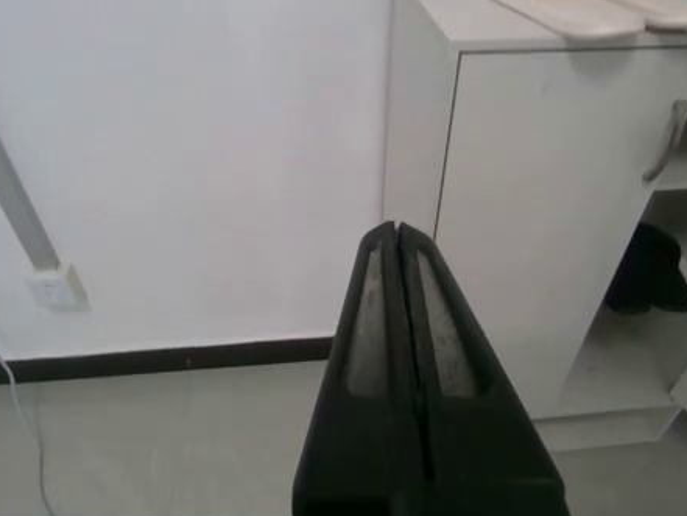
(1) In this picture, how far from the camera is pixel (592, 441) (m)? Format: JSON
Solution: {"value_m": 0.970}
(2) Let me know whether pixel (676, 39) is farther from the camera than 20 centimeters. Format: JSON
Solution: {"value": true}
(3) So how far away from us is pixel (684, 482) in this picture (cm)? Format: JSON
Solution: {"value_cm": 92.1}
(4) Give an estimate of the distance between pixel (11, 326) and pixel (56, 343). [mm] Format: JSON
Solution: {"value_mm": 79}
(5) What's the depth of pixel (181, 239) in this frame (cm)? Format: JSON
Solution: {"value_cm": 83.8}
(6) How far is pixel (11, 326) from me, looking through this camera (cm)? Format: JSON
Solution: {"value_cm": 90.8}
